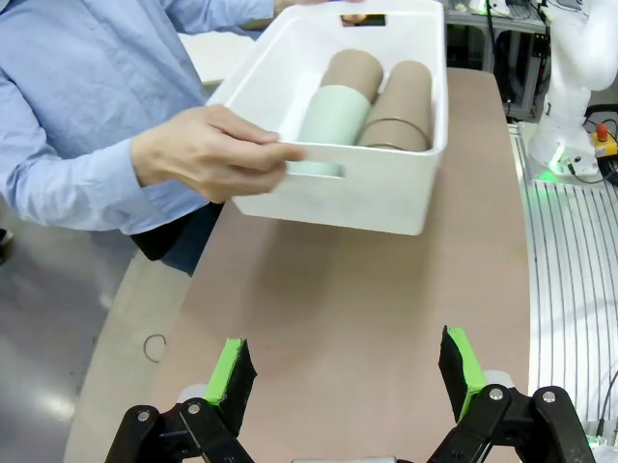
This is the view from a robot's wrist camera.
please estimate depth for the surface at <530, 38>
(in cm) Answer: 139.9 centimetres
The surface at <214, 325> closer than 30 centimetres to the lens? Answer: nope
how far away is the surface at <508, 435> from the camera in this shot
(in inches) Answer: 3.3 inches
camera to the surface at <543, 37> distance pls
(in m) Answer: 1.332 metres
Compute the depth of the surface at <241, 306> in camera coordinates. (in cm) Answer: 59.0 centimetres
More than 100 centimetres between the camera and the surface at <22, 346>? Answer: yep
